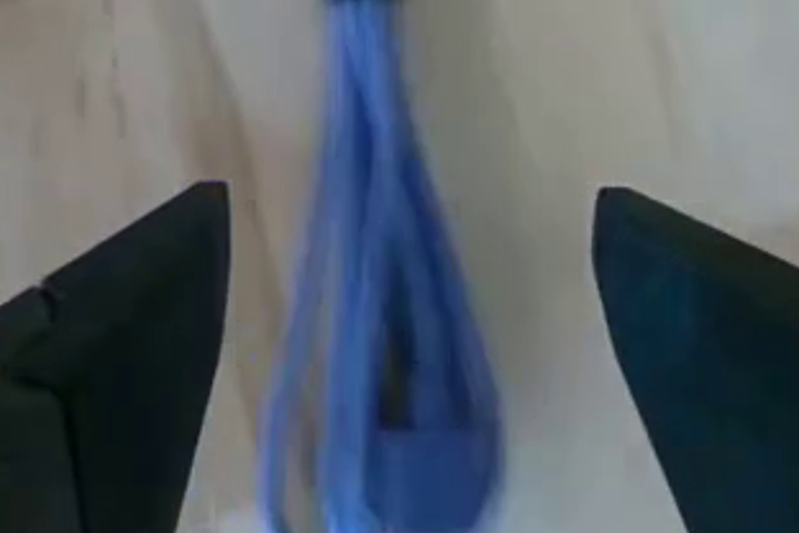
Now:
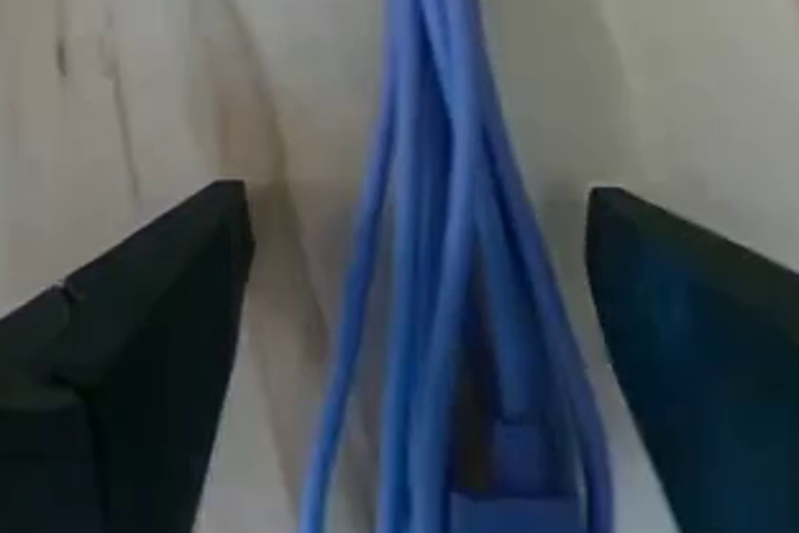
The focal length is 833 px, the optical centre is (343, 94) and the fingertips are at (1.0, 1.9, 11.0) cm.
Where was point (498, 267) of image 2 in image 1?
[413, 260]
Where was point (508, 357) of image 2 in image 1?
[422, 329]
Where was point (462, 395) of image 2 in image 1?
[384, 354]
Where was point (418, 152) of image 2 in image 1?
[351, 167]
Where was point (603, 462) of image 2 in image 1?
[496, 410]
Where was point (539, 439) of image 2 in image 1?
[445, 391]
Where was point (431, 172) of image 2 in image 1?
[356, 178]
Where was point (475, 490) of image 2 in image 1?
[387, 420]
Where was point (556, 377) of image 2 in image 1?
[459, 346]
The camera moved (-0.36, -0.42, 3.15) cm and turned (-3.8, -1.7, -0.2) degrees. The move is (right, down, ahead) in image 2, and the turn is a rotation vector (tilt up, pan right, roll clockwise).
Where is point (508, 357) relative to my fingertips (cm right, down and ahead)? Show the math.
Same point in image 1: (422, 329)
Lens distortion: small
With the camera's turn undone = (422, 329) rotated by (3.8, 1.7, 0.2) degrees = (445, 271)
Shift in y = 271 - 357 = -86 px
Pixels from centre = 271 - 94 = 177 px
Depth = (focal length × move down - pixels from centre × move ahead) / shift = (833 × (-0.42) - 177 × 3.15) / (-86) = (-349.86 - 557.55) / (-86) = -907.41 / (-86) = 10.6 cm
Right of the camera = (x - centre x) × depth / focal length = (508 - 343) × 10.6 / 833 = 2.1 cm
Down from the camera = (y - centre y) × depth / focal length = (357 - 94) × 10.6 / 833 = 3.3 cm
Offset = (right, down, depth) - fingertips = (2.1, 3.3, 10.6) - (1.0, 1.9, 11.0) = (1.1, 1.4, -0.4) cm
Would the fingertips close on that exact spot? maybe
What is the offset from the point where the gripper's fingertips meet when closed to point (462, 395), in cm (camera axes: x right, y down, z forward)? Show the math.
Same point in image 1: (384, 354)
Lens distortion: small
With the camera's turn undone = (384, 354) rotated by (3.8, 1.7, 0.2) degrees = (407, 295)
Shift in y = 295 - 395 = -100 px
Pixels from centre = 295 - 94 = 201 px
Depth = (focal length × move down - pixels from centre × move ahead) / shift = (833 × (-0.42) - 201 × 3.15) / (-100) = (-349.86 - 633.15) / (-100) = -983.01 / (-100) = 9.8 cm
Right of the camera = (x - centre x) × depth / focal length = (462 - 343) × 9.8 / 833 = 1.4 cm
Down from the camera = (y - centre y) × depth / focal length = (395 - 94) × 9.8 / 833 = 3.5 cm
Offset = (right, down, depth) - fingertips = (1.4, 3.5, 9.8) - (1.0, 1.9, 11.0) = (0.4, 1.6, -1.2) cm
Would the fingertips close on that exact spot? maybe
